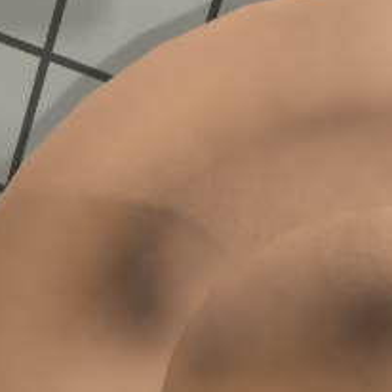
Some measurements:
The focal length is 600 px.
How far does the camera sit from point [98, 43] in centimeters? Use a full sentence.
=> The estimated depth of point [98, 43] from the camera is 17.3 cm.
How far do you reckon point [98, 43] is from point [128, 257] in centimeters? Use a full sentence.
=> A straight line from point [98, 43] to point [128, 257] would be 5.7 cm long.
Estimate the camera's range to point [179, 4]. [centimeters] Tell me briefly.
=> The image puts point [179, 4] at a depth of 16.6 cm.
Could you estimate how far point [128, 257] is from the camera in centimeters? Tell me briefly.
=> From the lens, point [128, 257] is about 16.2 cm away.
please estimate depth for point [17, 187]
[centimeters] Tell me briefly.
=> The distance from the camera to point [17, 187] is 15.6 cm.
